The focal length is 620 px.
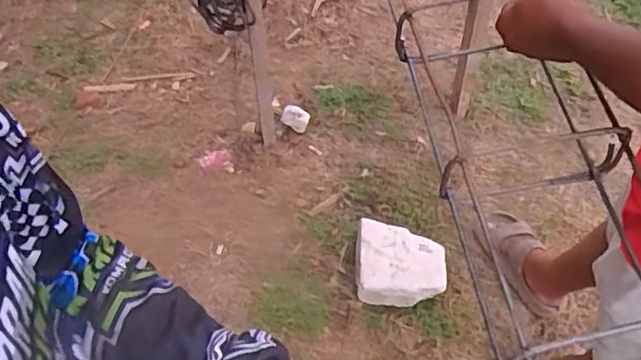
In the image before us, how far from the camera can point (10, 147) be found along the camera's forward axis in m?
0.39

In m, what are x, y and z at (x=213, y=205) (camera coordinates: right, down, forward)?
(-0.279, 0.067, 1.633)

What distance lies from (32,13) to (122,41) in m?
0.30

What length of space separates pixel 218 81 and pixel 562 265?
1.09 metres

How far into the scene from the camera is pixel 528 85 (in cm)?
186.0

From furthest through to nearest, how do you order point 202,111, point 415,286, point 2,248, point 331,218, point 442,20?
point 442,20
point 202,111
point 331,218
point 415,286
point 2,248

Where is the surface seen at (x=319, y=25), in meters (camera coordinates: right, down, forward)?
(-0.002, -0.488, 1.976)

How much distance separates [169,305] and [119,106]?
145.9 cm

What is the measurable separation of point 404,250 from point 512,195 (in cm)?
42.7

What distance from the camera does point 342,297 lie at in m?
1.49

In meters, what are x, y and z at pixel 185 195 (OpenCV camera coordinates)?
(-0.355, 0.041, 1.640)

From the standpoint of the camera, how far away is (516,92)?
6.102ft

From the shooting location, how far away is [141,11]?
78.45 inches

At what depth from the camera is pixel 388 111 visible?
180.9 centimetres

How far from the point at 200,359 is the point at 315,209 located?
122.4 centimetres

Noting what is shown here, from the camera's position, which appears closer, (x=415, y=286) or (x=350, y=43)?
(x=415, y=286)

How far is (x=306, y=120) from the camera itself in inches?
68.95

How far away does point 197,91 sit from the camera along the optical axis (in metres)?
1.85

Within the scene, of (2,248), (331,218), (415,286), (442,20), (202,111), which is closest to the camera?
(2,248)

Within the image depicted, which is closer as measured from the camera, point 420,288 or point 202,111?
point 420,288

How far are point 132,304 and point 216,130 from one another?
1331mm

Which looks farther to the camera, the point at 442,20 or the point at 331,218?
the point at 442,20

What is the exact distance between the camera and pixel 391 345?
4.759 feet
